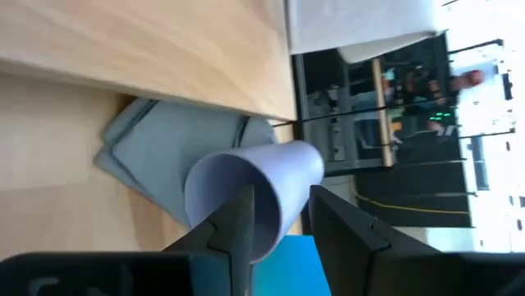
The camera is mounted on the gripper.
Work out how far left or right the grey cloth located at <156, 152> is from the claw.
About 7.9 centimeters to the left.
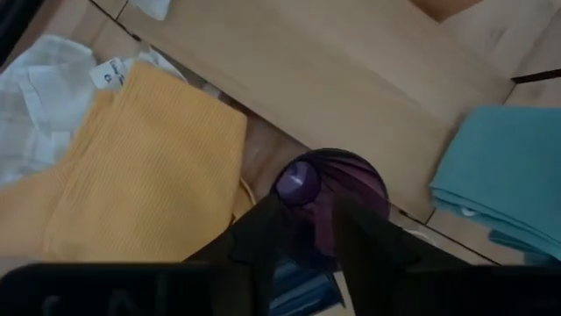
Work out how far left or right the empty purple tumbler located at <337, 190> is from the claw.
About 2.8 centimeters to the right.
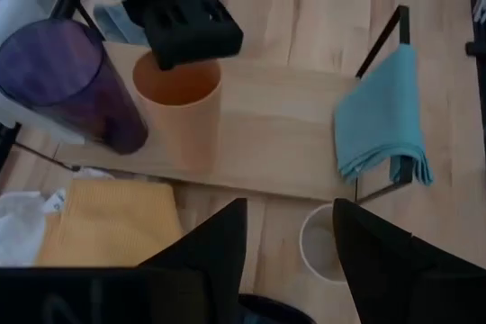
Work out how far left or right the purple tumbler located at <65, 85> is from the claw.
About 22.3 centimeters to the left.
